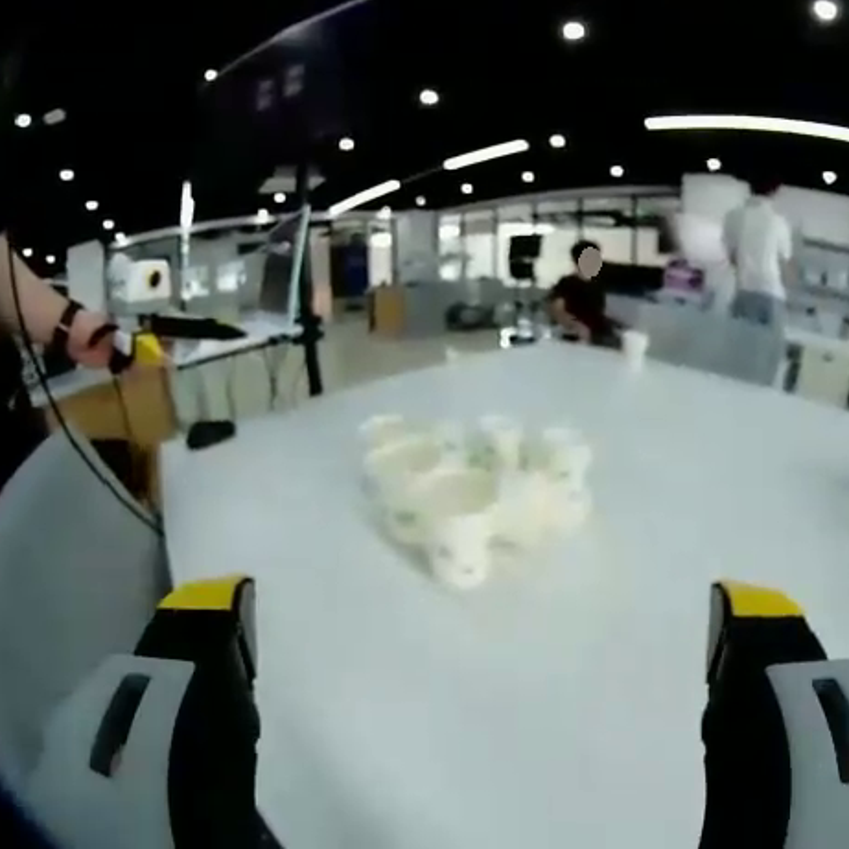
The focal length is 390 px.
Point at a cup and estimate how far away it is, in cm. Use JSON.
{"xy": [461, 498], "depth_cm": 35.1}
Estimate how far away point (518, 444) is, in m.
0.409
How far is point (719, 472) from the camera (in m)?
0.461
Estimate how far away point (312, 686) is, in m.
0.201
